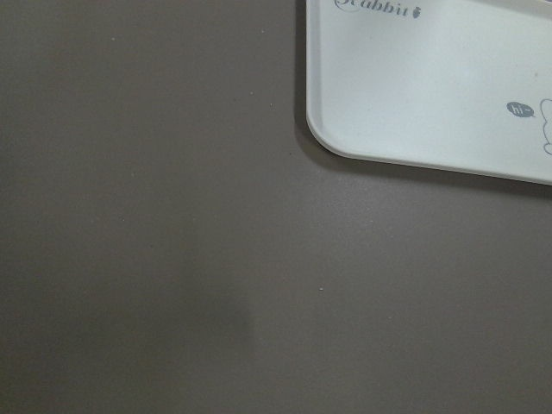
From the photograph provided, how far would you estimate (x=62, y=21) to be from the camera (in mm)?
299

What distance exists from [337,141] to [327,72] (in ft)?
0.218

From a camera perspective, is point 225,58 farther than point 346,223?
Yes

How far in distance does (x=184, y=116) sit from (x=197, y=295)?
12.8 cm

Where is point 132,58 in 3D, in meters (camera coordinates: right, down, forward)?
(-0.107, -0.113, 0.299)

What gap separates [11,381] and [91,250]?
3.06 inches

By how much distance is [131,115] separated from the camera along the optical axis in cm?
28.0

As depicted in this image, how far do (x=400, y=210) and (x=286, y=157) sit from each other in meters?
0.093

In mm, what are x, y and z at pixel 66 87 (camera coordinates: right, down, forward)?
(-146, -85, 278)

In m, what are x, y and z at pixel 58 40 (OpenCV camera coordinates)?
(-0.159, -0.123, 0.291)

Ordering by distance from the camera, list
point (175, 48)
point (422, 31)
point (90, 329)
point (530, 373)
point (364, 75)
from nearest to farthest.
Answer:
point (90, 329)
point (530, 373)
point (175, 48)
point (364, 75)
point (422, 31)

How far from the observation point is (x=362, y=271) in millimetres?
271

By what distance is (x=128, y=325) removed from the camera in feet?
0.750

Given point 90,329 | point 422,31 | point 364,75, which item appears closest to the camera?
point 90,329

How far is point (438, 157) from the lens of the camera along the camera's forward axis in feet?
1.049

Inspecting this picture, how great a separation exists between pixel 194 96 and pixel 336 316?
18.6cm

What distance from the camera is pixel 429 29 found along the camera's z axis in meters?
0.379

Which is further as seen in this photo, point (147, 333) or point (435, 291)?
point (435, 291)

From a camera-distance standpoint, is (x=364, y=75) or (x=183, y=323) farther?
(x=364, y=75)

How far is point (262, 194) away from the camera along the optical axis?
27.8cm

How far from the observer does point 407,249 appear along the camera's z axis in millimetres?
285

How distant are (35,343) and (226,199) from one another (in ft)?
0.446

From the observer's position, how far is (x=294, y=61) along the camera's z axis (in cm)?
33.0
